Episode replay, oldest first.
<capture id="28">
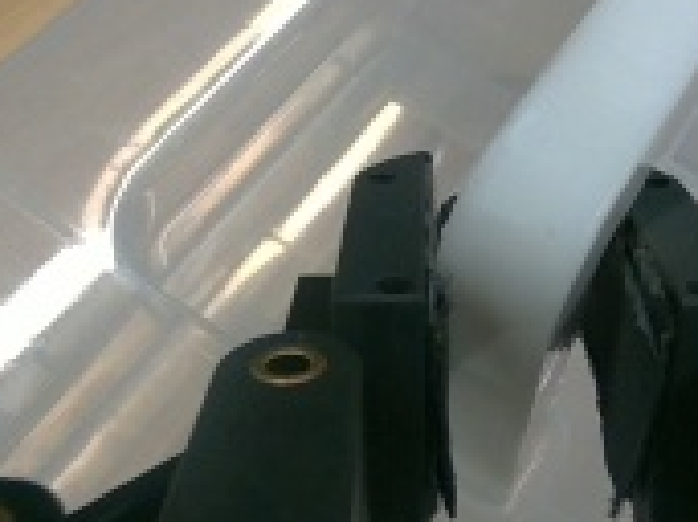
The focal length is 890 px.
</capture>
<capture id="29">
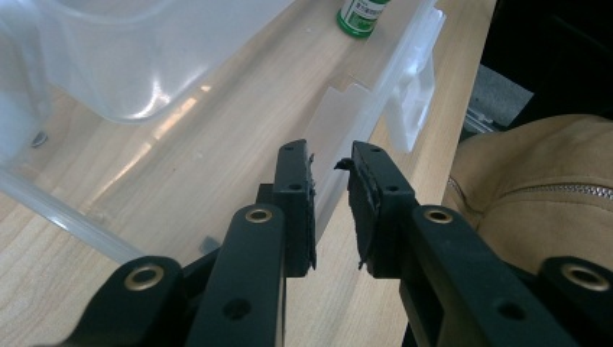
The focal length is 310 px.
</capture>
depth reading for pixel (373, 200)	8.6 cm
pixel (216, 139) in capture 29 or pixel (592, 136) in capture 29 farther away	Pixel (592, 136) in capture 29
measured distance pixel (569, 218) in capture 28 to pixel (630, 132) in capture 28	1.3 cm
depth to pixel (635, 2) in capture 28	10.9 cm
